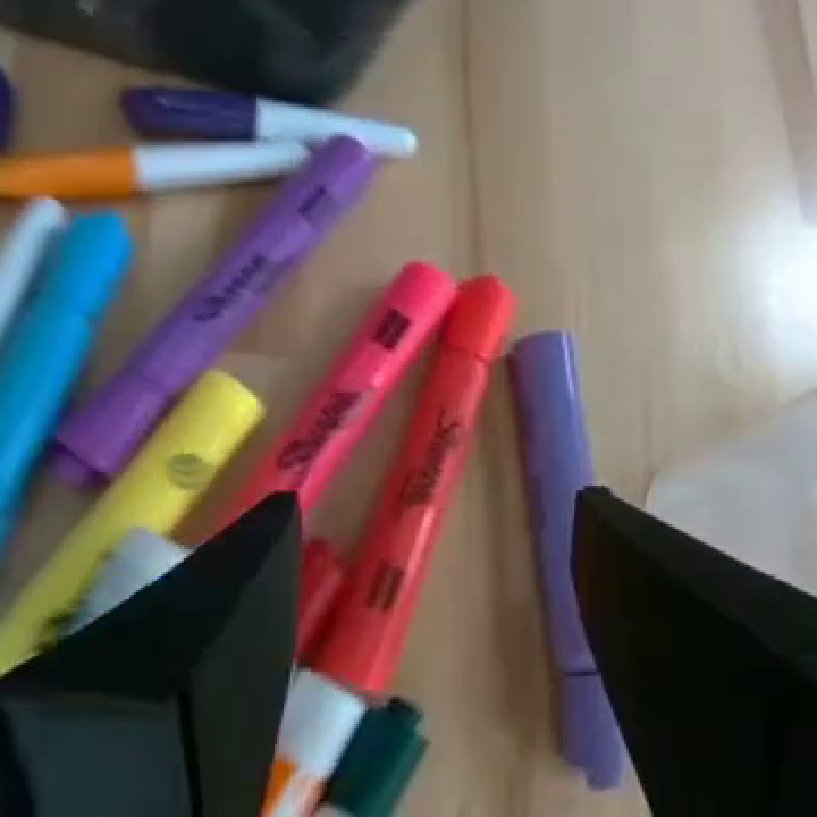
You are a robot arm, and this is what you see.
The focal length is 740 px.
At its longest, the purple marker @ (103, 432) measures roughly twelve centimetres.
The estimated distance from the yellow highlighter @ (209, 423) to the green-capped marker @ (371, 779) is nine centimetres.
